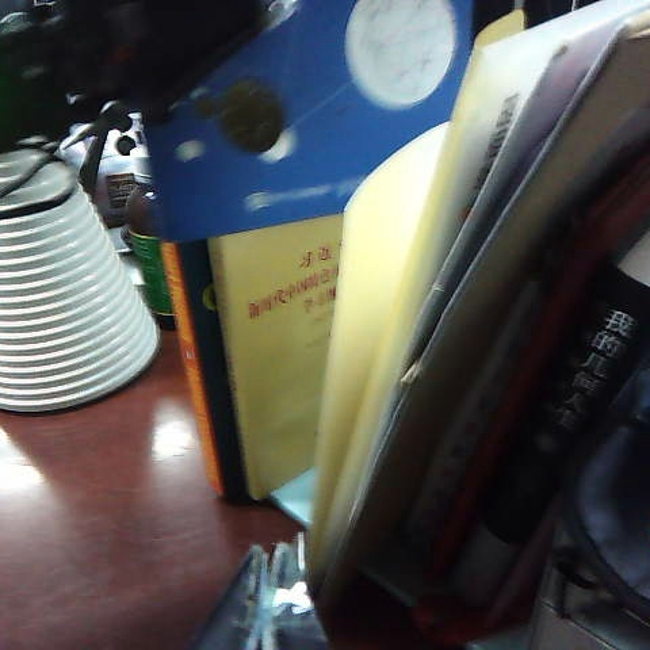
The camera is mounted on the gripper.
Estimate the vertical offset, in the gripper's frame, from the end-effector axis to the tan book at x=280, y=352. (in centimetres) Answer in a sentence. It's 13.6 cm down in the gripper's frame.
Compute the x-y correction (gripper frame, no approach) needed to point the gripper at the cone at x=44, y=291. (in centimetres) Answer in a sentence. Move the gripper 21.8 cm left and 15.2 cm down.
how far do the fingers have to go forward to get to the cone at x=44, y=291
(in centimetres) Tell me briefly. Approx. 36.2 cm.
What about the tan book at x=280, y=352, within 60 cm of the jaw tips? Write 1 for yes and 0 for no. 1
